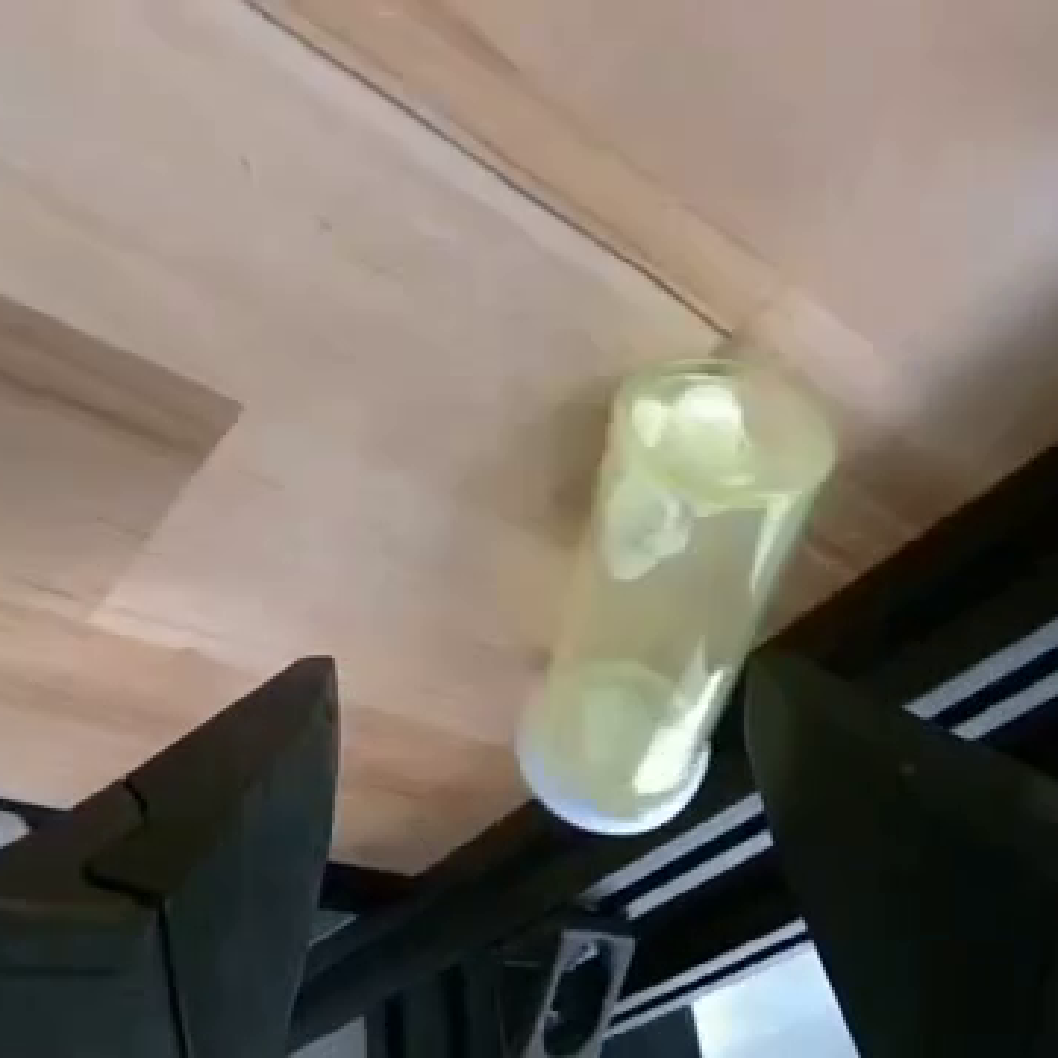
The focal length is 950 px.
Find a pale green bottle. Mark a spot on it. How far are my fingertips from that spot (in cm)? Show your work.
Where the fingertips would meet: at (562, 693), depth ≈ 10.9 cm
Pale green bottle: at (665, 589), depth ≈ 11.3 cm
Ahead = object depth − fingertip depth = 11.3 − 10.9 = 0.4 cm
Right of the fingertips ≈ 1.3 cm
Down from the fingertips ≈ -1.2 cm
Distance = √(ahead² + right² + down²) = √(0.4² + 1.3² + (-1.2)²) = 1.8 cm
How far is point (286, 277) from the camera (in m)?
0.087
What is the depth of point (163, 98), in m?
0.073
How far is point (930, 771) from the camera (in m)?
0.074
